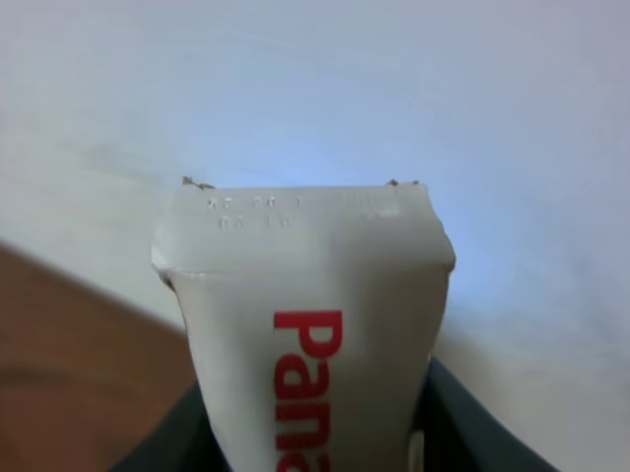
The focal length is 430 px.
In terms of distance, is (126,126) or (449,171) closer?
(449,171)

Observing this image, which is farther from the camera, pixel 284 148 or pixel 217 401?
pixel 284 148

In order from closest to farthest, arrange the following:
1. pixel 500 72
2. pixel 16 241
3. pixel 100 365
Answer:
1. pixel 500 72
2. pixel 100 365
3. pixel 16 241

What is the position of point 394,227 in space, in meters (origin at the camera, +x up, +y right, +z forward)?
(0.001, 0.012, 0.067)

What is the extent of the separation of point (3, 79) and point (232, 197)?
0.282 metres

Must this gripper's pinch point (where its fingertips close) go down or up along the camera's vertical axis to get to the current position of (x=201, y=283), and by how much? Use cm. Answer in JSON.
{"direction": "up", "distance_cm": 2.8}

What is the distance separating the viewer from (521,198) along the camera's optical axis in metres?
0.185

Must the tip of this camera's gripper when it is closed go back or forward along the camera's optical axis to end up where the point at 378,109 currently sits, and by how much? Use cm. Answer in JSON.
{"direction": "forward", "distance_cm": 9.2}

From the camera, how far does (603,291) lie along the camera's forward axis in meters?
0.194

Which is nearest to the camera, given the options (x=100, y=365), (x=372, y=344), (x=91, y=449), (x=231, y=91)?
(x=372, y=344)

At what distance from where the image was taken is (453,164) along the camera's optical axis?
188 millimetres

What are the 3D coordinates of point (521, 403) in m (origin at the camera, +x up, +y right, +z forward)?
(-0.098, 0.121, 0.249)

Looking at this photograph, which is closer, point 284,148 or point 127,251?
point 284,148

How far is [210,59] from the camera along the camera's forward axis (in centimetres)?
20.4

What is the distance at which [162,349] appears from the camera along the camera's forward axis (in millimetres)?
345

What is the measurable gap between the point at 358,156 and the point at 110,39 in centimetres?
14.3

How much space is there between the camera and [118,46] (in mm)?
219

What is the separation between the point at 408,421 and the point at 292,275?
35mm

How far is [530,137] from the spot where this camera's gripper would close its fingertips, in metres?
0.137

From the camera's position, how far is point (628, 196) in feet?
0.554

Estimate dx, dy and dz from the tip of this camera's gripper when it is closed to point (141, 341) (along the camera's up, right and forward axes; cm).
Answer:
(-5.2, -14.1, 25.1)

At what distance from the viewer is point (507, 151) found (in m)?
0.177

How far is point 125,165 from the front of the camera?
0.264 meters

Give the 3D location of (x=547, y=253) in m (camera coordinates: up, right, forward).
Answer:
(-0.008, 0.106, 0.194)

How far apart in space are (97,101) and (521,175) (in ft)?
0.751

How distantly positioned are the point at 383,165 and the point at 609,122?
8.9 cm
